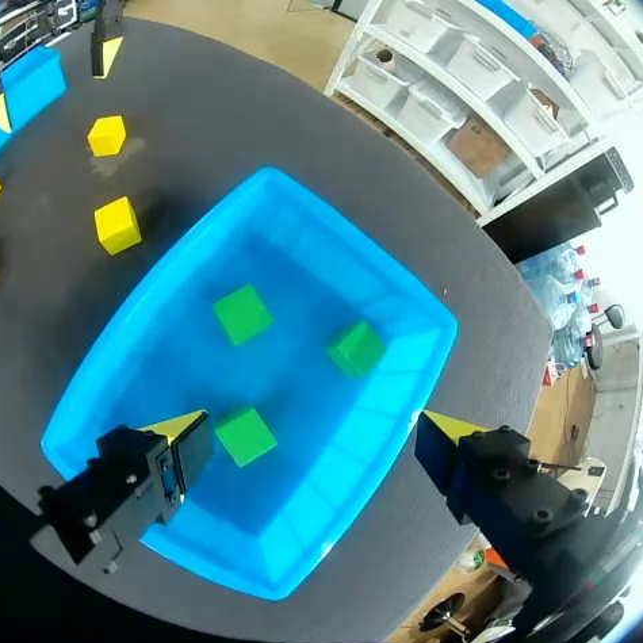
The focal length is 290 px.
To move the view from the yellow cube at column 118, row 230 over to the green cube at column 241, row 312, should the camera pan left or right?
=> right
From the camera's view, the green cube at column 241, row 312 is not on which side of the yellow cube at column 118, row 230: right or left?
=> left
